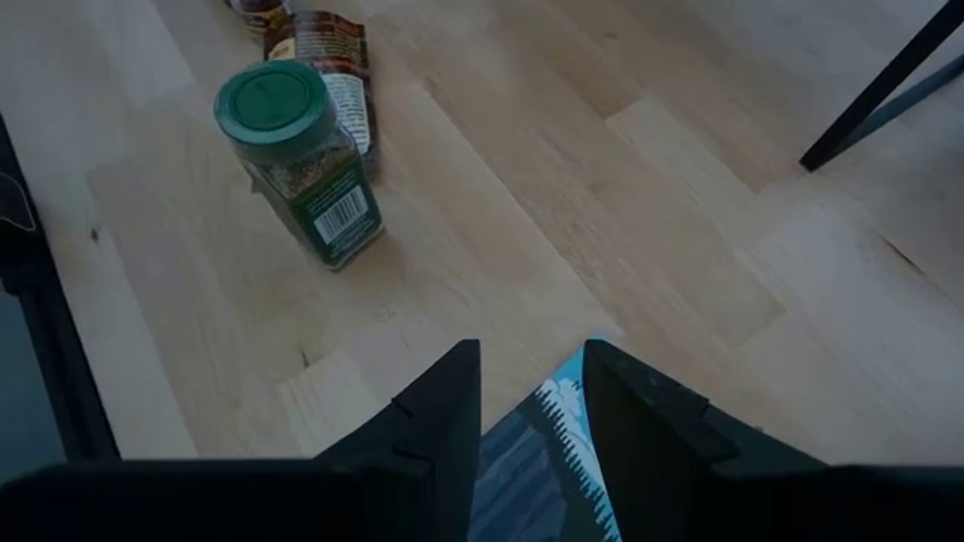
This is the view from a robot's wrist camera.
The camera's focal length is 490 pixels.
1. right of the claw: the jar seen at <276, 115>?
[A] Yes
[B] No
B
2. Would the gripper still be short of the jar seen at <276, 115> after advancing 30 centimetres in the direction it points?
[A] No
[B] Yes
A
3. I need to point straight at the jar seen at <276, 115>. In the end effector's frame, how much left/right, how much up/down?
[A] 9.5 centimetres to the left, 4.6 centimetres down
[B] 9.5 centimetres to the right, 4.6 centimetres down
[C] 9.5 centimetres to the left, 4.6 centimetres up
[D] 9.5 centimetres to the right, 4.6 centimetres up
C
